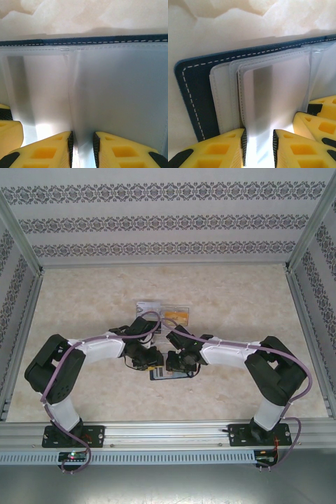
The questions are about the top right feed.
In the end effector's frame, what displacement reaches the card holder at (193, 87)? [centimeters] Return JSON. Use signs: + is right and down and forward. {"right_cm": -3.2, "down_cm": -4.2, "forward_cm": -1.0}
